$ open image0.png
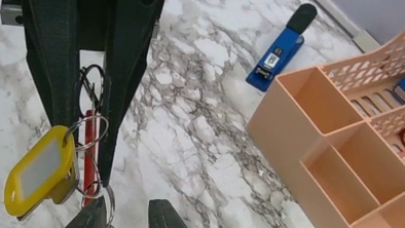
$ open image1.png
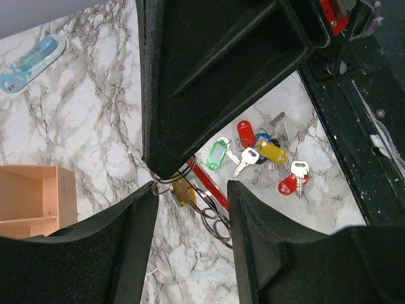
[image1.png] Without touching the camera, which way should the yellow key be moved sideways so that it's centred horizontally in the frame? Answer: left
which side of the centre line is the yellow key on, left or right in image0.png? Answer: left
